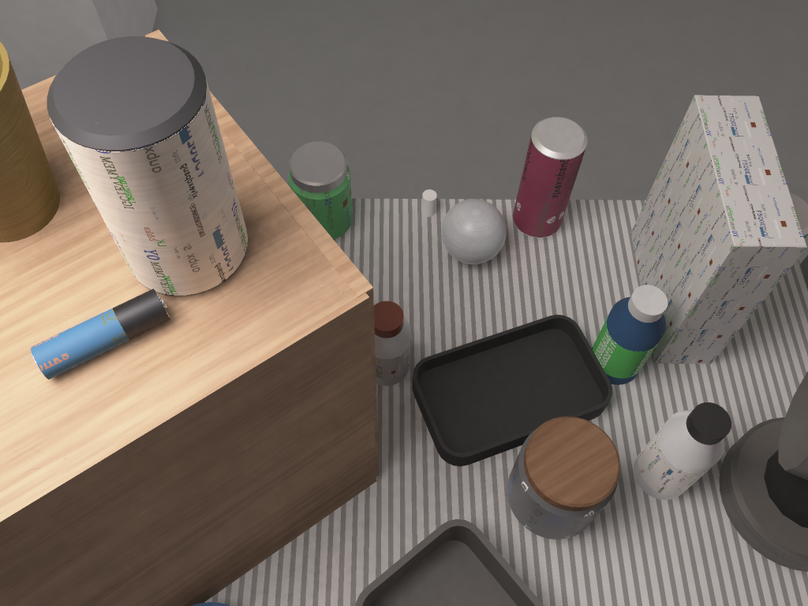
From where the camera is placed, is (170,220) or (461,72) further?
(461,72)

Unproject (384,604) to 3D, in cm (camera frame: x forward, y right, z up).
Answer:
(63.5, -1.6, -24.8)

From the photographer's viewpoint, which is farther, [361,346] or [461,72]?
[461,72]

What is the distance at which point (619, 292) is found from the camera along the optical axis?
2.611 feet

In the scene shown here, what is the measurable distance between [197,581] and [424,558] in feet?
0.614

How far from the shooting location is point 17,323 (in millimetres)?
402

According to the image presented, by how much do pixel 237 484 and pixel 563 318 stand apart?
381mm

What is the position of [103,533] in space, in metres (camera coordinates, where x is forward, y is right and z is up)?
(0.424, -0.165, -0.127)

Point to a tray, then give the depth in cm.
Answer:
(508, 388), 73.5 cm

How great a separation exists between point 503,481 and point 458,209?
268 mm

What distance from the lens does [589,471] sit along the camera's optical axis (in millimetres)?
600

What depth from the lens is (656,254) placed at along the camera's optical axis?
29.67 inches

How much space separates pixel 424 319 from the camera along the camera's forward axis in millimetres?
775

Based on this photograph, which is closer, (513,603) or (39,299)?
(39,299)

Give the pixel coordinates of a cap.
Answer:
[428, 203]

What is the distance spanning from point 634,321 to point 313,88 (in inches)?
53.48

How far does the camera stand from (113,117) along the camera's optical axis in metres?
0.313

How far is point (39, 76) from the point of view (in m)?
1.707

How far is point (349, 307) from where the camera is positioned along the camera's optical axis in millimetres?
410
